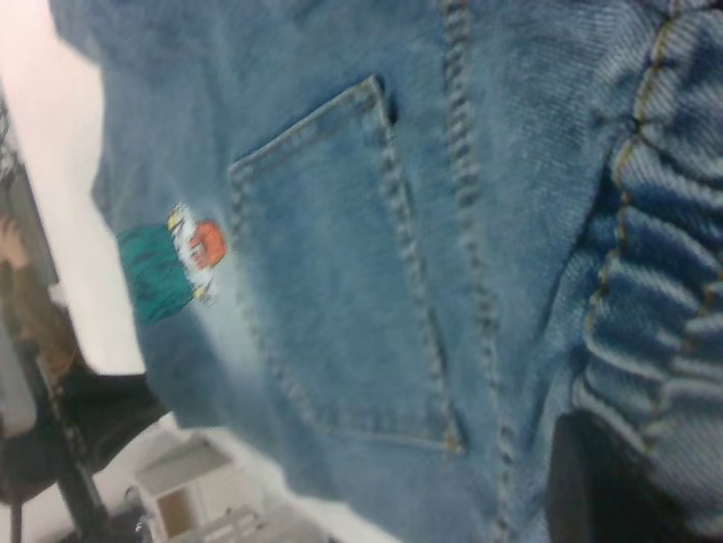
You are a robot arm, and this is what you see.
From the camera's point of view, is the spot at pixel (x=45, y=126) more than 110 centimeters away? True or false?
False
